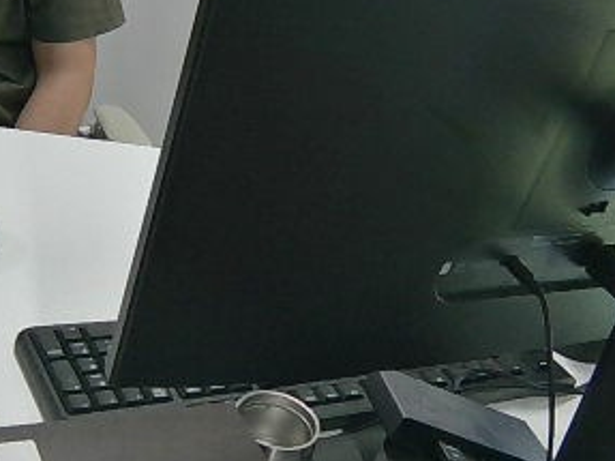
farthest of pixel (97,286) and pixel (444,341)	Pixel (97,286).
range to pixel (52,69)	1240 mm.
pixel (575,183) observed depth	553 mm.
estimated depth of pixel (354,326)	540 mm.
depth to pixel (187,331)	492 mm.
depth of pixel (243,335)	509 mm.
